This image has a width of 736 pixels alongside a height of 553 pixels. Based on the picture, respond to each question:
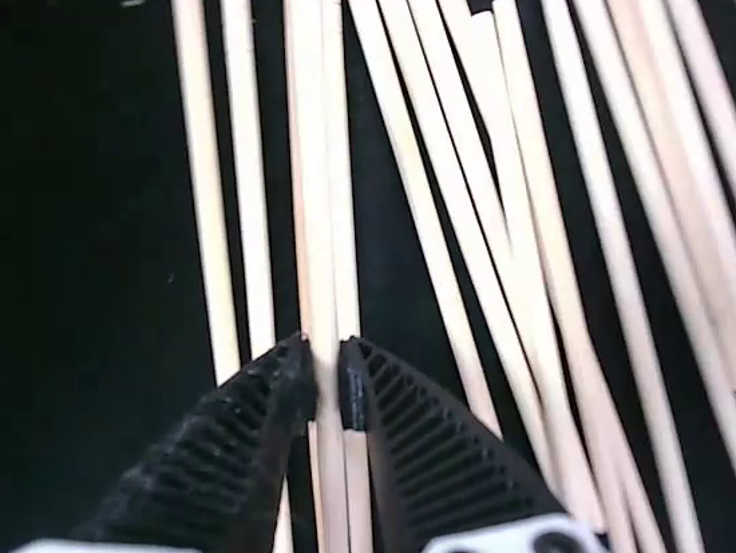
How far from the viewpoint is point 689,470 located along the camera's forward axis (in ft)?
0.538

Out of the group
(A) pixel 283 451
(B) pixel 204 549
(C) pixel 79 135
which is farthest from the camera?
(C) pixel 79 135

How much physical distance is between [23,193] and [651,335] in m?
0.154

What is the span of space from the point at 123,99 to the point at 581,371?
0.127 metres

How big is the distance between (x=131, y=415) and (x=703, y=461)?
5.86 inches

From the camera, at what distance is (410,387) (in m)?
0.113

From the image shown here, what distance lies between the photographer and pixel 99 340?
5.66 inches

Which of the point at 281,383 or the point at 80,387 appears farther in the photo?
the point at 80,387

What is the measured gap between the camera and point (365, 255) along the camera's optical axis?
0.476 feet

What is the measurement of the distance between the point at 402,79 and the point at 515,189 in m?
0.037

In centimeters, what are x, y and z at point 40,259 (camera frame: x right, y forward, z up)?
(-7.5, 13.9, 0.4)

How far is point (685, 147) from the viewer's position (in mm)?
147

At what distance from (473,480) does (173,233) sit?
0.088 m

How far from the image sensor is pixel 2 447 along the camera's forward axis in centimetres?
14.7

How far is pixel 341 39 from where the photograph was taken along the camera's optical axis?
0.441 ft

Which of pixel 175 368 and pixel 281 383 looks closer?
pixel 281 383

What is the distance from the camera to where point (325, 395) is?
5.25 inches

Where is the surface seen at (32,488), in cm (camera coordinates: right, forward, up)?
(-8.2, 14.9, -5.2)

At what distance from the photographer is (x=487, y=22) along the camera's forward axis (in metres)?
0.137

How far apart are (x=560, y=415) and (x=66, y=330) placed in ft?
0.403

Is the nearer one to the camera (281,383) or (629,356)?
(281,383)

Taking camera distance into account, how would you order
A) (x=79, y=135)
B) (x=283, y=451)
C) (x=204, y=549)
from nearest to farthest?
(x=204, y=549) → (x=283, y=451) → (x=79, y=135)

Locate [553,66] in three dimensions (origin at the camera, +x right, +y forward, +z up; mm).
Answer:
(43, 141, 49)
